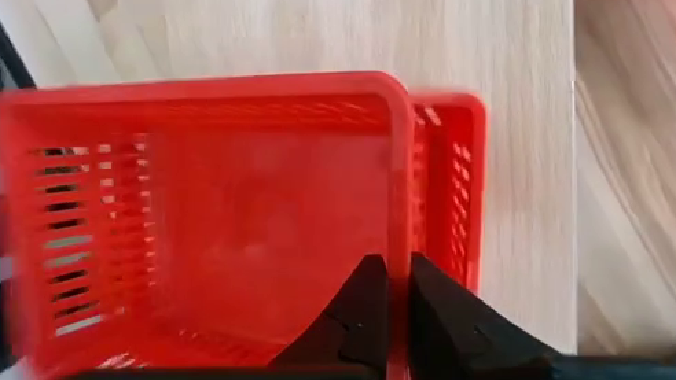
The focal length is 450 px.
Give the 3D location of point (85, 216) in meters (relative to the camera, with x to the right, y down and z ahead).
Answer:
(-0.106, 0.011, 0.189)

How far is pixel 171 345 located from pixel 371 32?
169mm

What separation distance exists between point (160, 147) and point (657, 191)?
32.3 cm

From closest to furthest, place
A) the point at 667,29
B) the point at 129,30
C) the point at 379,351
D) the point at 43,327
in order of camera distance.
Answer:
the point at 379,351 → the point at 43,327 → the point at 667,29 → the point at 129,30

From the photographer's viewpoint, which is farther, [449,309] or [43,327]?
[43,327]

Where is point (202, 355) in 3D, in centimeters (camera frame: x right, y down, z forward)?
(-5.8, 7.2, 19.2)

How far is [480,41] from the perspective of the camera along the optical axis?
19.1 centimetres

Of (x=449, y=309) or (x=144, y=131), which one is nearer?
(x=449, y=309)

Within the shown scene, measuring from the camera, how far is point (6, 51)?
46.6 cm

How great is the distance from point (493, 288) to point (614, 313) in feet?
0.61

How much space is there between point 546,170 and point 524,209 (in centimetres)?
1.9

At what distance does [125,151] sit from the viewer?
0.20 metres

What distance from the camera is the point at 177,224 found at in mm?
208

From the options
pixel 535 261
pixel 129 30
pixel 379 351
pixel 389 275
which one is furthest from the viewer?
pixel 129 30

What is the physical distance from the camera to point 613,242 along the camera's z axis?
12.64 inches

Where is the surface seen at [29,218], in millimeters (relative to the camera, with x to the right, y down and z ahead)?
(-115, 11, 168)

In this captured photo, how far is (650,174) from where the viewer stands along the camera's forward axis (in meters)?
0.31

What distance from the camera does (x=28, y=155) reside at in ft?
0.55

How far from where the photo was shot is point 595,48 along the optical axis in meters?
0.30

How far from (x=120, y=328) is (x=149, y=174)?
2.80 inches

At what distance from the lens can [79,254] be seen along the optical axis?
0.19 m

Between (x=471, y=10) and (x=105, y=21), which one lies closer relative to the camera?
(x=471, y=10)

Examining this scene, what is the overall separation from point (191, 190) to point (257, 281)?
0.167 ft
